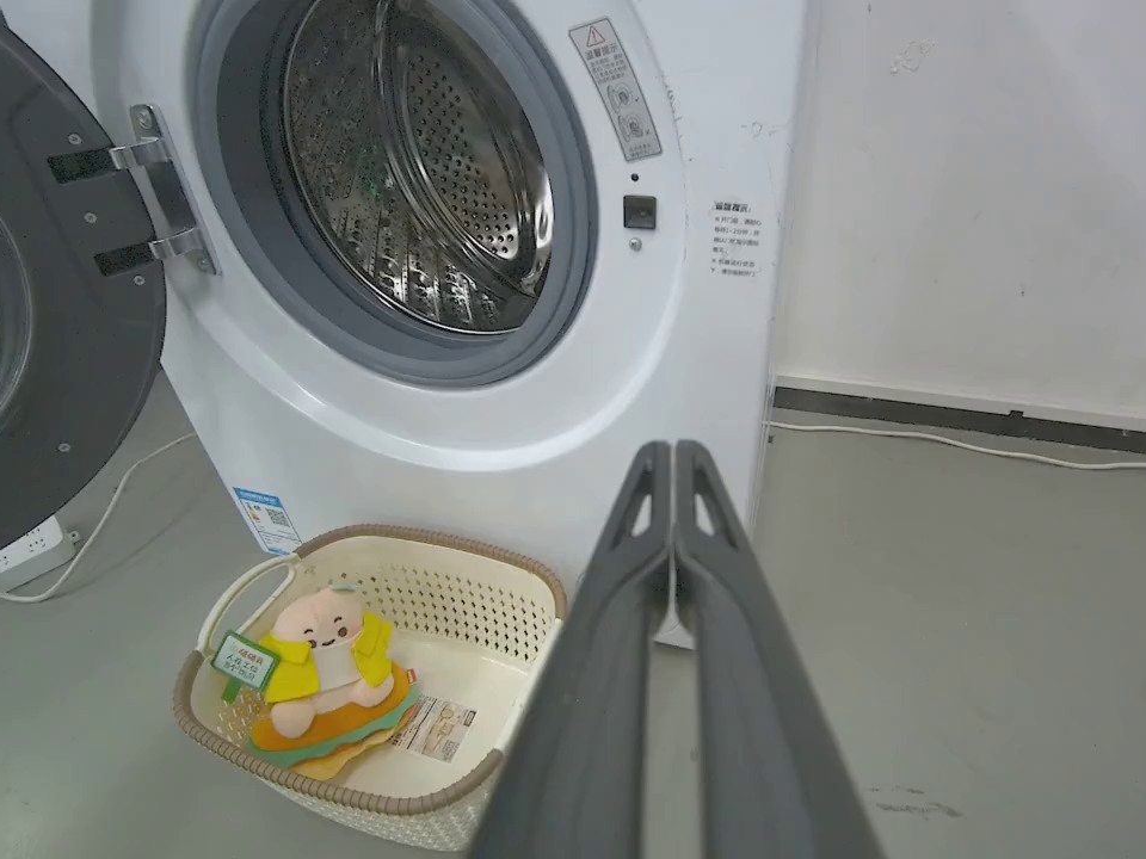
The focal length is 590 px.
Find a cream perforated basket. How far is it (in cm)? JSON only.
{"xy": [473, 600], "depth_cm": 61.7}
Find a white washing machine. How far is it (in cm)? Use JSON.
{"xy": [451, 248], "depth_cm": 50.8}
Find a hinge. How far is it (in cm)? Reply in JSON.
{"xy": [149, 153], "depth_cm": 45.1}
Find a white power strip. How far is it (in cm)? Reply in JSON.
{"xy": [37, 552], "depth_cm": 75.5}
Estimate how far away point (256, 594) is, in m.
0.74
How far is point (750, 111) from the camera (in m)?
0.33
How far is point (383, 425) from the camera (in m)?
0.57
